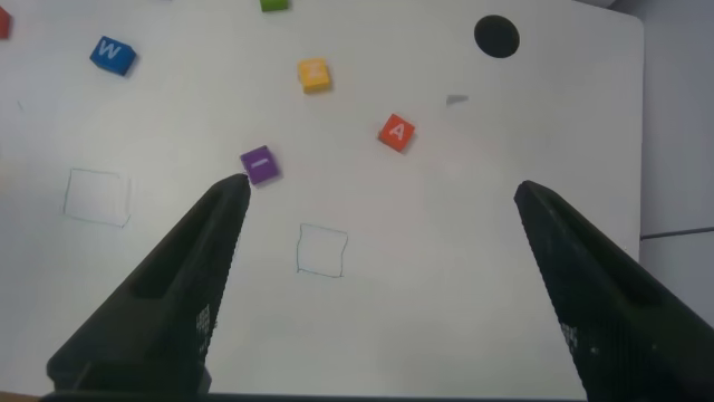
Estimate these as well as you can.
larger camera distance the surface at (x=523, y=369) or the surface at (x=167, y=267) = surface at (x=523, y=369)
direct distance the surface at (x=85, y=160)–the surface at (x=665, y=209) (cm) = 63.4
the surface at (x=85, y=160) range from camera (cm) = 36.0
